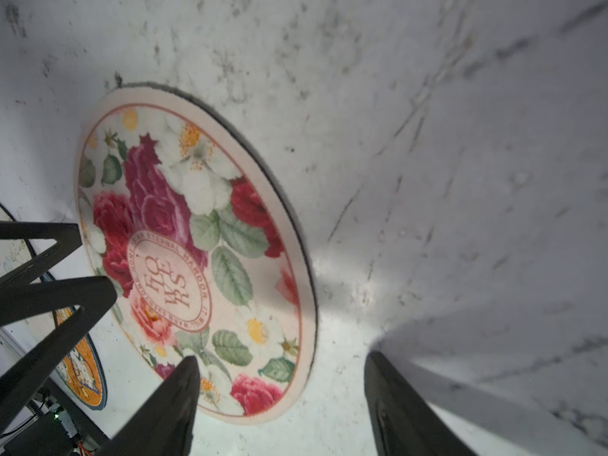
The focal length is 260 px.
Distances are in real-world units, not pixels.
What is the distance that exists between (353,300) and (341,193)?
37 mm

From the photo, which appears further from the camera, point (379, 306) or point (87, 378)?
point (87, 378)

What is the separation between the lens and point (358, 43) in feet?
0.233

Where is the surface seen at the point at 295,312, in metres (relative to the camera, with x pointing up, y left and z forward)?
(-0.033, 0.004, 0.109)

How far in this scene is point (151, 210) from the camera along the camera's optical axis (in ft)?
0.417

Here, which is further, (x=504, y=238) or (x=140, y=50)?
(x=140, y=50)

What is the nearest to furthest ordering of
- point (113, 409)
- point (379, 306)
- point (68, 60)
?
point (379, 306) → point (68, 60) → point (113, 409)

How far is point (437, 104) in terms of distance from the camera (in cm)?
6.9

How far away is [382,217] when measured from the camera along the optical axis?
8.3 centimetres

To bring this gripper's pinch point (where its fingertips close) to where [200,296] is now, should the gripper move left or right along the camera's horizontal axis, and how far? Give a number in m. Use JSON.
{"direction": "left", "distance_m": 0.046}

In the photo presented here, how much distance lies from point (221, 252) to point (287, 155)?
5.4 cm

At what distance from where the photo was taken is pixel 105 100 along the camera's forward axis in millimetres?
120

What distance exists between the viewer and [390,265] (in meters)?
0.086

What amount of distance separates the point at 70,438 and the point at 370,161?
50.8 cm

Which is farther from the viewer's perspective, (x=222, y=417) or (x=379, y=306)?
(x=222, y=417)

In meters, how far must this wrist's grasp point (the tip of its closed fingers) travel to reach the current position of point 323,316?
0.024

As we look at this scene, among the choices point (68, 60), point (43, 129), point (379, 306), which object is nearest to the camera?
point (379, 306)

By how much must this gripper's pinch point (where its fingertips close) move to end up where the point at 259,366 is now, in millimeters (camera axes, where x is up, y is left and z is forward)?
(-16, 15, 33)

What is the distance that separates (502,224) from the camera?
0.071 meters

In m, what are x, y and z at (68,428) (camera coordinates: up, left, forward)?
(-0.253, 0.319, 0.320)

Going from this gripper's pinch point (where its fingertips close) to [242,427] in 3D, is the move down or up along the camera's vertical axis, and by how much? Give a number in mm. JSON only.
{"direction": "down", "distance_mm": 64}

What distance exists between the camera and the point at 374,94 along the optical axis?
7.3 cm

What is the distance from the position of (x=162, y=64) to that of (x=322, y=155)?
7.8 centimetres

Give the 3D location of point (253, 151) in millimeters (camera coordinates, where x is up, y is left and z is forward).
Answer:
(27, 19, 94)

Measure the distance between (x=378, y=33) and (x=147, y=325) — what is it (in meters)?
0.193

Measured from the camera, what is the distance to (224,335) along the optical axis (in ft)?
0.434

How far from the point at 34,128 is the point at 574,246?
277 millimetres
